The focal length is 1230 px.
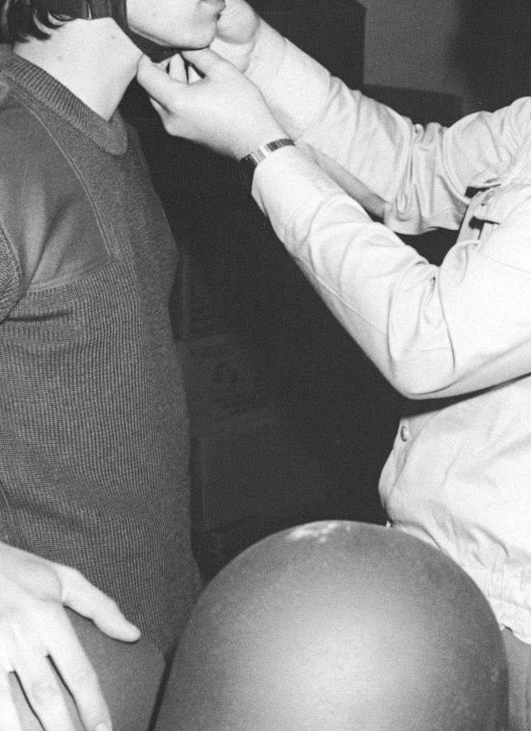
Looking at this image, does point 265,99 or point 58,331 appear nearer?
point 58,331

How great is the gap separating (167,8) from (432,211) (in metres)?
0.66

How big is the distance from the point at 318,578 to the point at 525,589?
0.55 m

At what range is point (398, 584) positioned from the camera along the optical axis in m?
1.00

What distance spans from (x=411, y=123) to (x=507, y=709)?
1.15 metres

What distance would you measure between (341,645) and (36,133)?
733mm

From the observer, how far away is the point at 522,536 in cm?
144

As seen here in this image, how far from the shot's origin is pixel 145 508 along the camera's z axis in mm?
1524

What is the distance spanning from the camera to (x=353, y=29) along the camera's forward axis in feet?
10.9

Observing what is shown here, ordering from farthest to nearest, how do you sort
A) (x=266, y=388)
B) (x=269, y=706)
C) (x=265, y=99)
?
(x=266, y=388)
(x=265, y=99)
(x=269, y=706)

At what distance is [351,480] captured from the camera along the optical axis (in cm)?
359

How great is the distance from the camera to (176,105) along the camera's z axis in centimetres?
148

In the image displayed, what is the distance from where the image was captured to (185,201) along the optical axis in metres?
3.00

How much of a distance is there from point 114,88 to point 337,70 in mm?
1821

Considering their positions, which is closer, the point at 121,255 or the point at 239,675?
the point at 239,675

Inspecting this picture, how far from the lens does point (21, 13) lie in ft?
4.90

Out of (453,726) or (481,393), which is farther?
(481,393)

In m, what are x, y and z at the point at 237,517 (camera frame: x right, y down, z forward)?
(-0.08, 0.41, 3.34)

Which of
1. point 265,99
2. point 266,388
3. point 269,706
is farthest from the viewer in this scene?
point 266,388

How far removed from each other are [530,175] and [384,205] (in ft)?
1.41

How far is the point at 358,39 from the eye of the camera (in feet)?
10.9

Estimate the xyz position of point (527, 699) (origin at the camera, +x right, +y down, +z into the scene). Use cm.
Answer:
(32, 41, 150)

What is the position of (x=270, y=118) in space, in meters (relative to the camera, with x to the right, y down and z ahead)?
(0.01, -0.29, 1.45)
